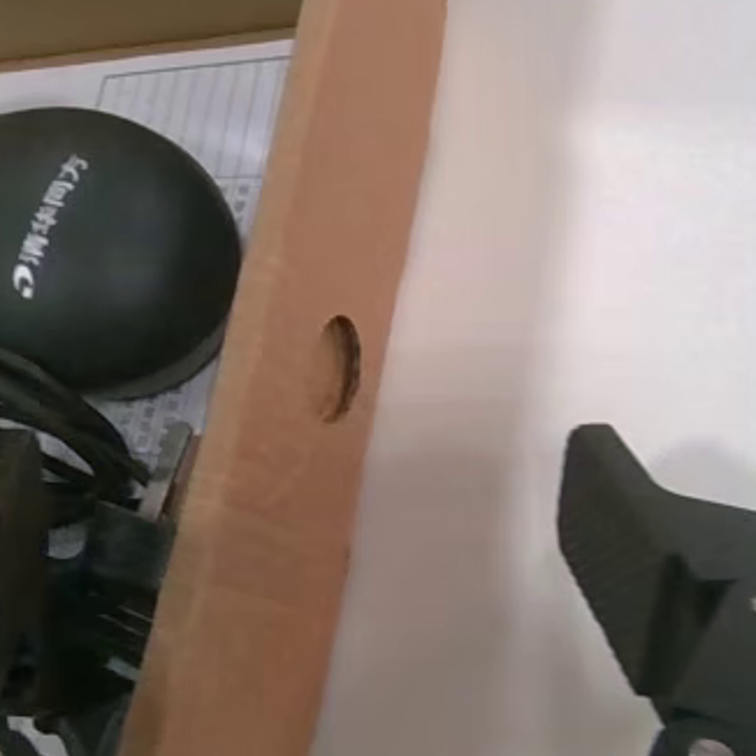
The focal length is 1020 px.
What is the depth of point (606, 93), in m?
0.188
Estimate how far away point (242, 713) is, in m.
0.159
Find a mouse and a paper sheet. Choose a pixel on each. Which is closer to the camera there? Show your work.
Mouse: pixel (56, 253), depth ≈ 19.1 cm
Paper sheet: pixel (198, 96), depth ≈ 23.4 cm
Compare the depths: 19.1 < 23.4
Answer: mouse
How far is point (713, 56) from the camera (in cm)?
18.0
